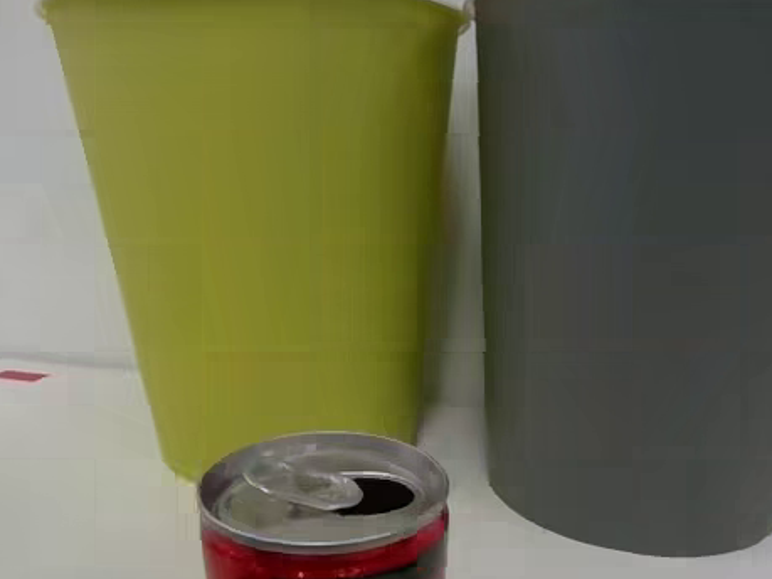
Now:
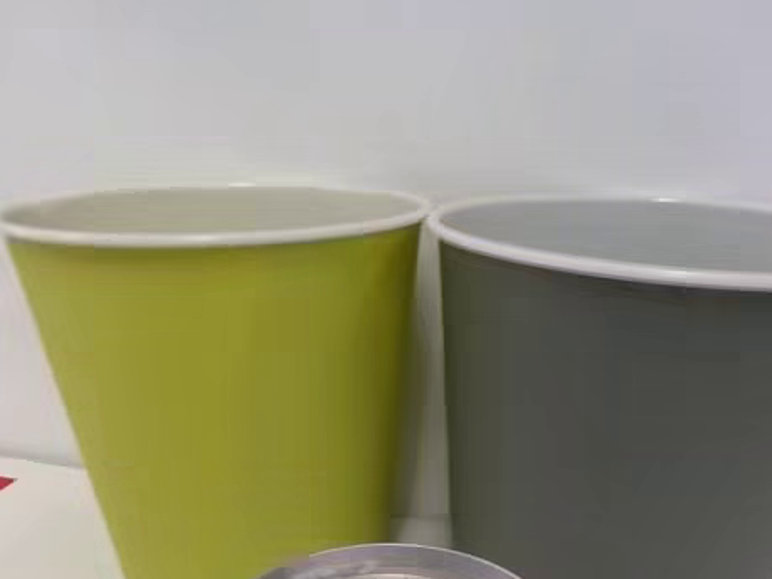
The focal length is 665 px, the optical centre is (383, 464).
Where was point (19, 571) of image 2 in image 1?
[50, 432]
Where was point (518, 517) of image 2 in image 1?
[548, 291]
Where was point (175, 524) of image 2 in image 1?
[204, 327]
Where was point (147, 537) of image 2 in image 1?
[176, 349]
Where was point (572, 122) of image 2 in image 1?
out of view
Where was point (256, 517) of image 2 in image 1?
[284, 320]
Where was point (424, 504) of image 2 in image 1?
[454, 389]
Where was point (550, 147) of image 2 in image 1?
out of view
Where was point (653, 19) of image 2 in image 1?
out of view
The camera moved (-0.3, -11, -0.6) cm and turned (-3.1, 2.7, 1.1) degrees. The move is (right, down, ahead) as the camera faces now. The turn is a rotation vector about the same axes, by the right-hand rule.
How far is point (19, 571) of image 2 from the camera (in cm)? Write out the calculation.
In image 1: (50, 432)
Lens distortion: small
With the camera's turn undone = (50, 432) rotated by (3.1, -2.7, -1.1) degrees = (7, 401)
Disparity in y = 401 − 571 = -170 px
Pixels from centre = 401 − 464 = -63 px
Depth = (focal length × move down − pixels from centre × move ahead) ÷ disparity = (665 × (-11) − (-63) × (-0.6)) ÷ (-170) = (-7315 − 37.8) ÷ (-170) = -7352.8 ÷ (-170) = 43.3 cm
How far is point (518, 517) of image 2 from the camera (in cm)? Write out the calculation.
In image 1: (548, 291)
Lens distortion: small
With the camera's turn undone = (548, 291) rotated by (3.1, -2.7, -1.1) degrees = (514, 251)
Disparity in y = 251 − 517 = -266 px
Pixels from centre = 251 − 464 = -213 px
Depth = (focal length × move down − pixels from centre × move ahead) ÷ disparity = (665 × (-11) − (-213) × (-0.6)) ÷ (-266) = (-7315 − 127.8) ÷ (-266) = -7442.8 ÷ (-266) = 28.0 cm
